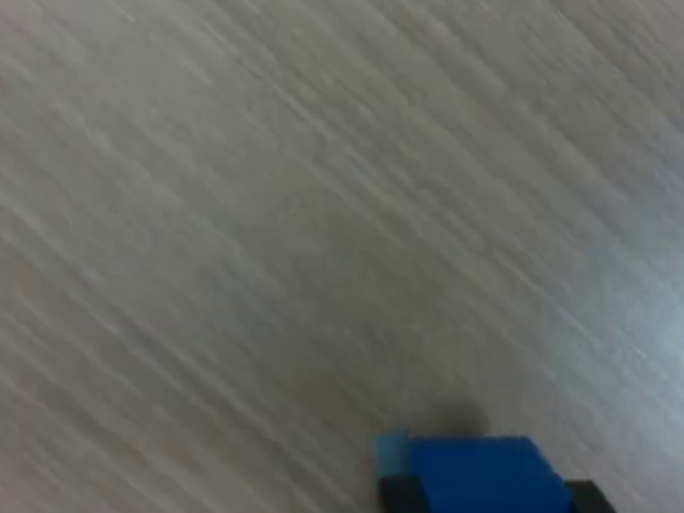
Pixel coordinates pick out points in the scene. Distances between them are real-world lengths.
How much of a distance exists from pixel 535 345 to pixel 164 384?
78mm

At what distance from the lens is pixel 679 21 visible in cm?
16.9

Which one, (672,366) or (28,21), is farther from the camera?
(672,366)

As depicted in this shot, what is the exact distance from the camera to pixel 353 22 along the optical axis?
0.164m

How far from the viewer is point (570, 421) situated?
18.5 cm

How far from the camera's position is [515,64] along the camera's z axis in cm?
16.8

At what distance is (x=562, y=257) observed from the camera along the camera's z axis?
17.7 cm

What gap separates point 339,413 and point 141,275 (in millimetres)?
51

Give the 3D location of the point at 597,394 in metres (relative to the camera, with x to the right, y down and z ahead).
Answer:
(0.054, 0.029, 0.184)

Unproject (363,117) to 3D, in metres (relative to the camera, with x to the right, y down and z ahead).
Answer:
(0.004, -0.028, 0.168)

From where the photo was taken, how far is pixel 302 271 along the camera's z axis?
173mm

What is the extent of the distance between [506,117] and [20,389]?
0.113m

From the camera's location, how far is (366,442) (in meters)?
0.182

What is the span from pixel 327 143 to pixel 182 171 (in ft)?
0.096

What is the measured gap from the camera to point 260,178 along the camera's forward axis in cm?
16.9

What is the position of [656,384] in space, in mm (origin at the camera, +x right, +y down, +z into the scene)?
(67, 27, 185)

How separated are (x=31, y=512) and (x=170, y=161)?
0.262 feet

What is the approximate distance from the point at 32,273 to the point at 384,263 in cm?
7.1

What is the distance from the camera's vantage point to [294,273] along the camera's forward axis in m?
0.173

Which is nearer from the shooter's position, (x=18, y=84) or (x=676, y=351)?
(x=18, y=84)
